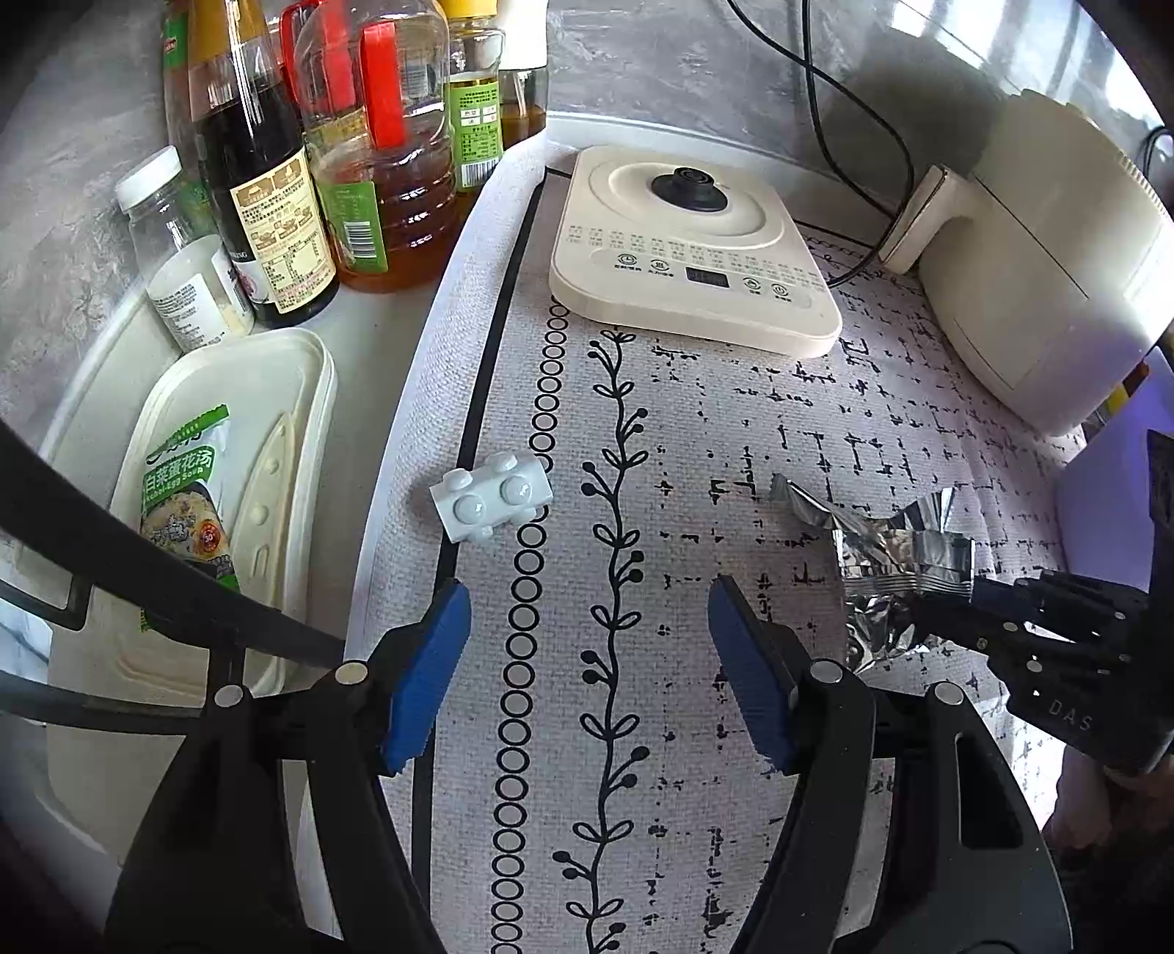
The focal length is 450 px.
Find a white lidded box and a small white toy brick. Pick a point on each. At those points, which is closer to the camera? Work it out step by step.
White lidded box: pixel (271, 379), depth ≈ 18.0 cm
Small white toy brick: pixel (490, 496), depth ≈ 15.8 cm
Compare the depths: 15.8 < 18.0
Closer to the camera: small white toy brick
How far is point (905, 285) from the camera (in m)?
0.320
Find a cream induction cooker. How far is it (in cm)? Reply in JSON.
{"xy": [690, 250], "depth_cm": 24.0}
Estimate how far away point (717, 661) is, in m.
0.157
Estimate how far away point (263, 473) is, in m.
0.154
